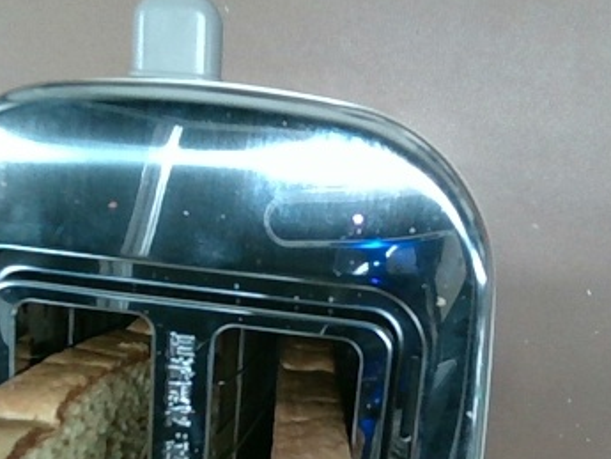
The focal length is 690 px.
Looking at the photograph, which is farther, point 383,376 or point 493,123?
point 493,123

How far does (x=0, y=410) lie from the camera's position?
16.2cm

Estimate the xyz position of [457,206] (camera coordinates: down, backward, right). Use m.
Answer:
(-0.005, -0.161, 0.036)

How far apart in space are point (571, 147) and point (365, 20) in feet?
0.380

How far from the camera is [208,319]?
0.551ft

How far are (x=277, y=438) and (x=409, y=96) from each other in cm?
21.8

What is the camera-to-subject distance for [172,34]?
0.219 m

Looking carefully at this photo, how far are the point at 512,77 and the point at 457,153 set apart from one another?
0.142 ft

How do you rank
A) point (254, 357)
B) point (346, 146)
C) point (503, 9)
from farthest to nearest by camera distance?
point (503, 9)
point (254, 357)
point (346, 146)

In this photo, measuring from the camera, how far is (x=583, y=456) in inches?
13.18

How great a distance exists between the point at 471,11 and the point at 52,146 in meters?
0.228

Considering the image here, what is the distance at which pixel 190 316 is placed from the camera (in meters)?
0.168

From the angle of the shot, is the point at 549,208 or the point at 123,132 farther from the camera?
the point at 549,208

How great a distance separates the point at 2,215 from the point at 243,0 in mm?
210

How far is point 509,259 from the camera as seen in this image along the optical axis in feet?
1.100

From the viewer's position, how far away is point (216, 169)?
0.542 ft

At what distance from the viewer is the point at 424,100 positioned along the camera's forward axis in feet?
1.107

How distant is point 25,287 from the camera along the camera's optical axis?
0.577 feet

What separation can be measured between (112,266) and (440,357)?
0.269 feet

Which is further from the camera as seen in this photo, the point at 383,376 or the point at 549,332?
the point at 549,332

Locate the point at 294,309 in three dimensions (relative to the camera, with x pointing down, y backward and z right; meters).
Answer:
(0.019, -0.164, -0.002)

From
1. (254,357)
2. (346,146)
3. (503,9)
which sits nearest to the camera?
(346,146)

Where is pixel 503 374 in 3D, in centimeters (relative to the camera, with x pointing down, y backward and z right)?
(7.4, -33.9, 10.1)
